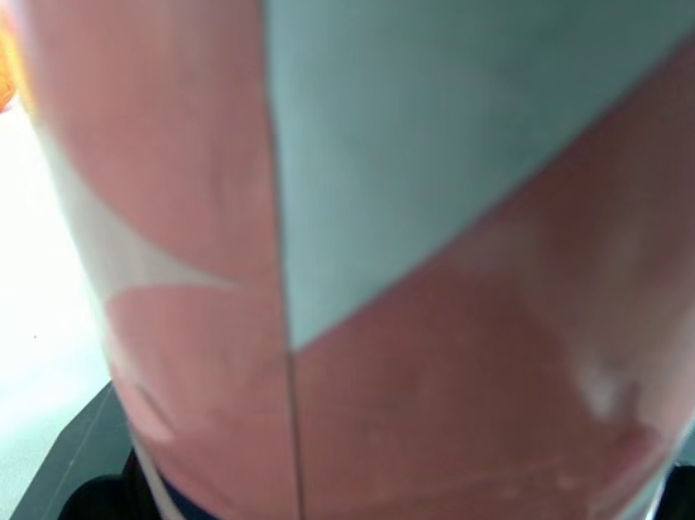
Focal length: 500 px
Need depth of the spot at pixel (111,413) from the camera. ~7.2 cm
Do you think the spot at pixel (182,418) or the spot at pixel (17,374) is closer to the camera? the spot at pixel (182,418)
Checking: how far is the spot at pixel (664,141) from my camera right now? ~5.3 cm
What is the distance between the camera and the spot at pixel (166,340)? ~6.0 cm
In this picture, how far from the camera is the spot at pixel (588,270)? ~5.5 cm
